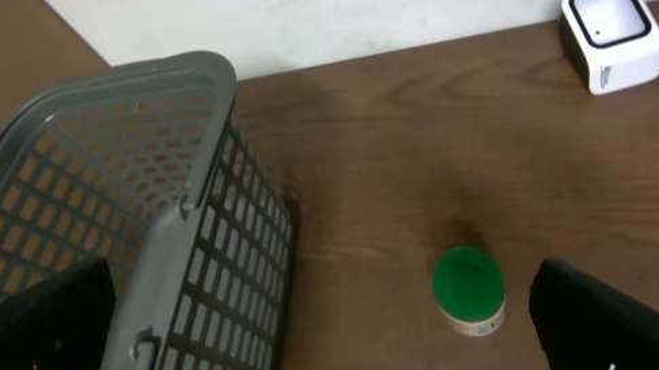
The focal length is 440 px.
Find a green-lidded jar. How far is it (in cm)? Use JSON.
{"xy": [468, 275], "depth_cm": 41.6}
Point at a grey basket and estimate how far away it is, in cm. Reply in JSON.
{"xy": [120, 177], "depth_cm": 58.1}
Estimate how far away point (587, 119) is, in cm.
55.0
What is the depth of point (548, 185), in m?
0.519
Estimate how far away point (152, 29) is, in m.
0.749
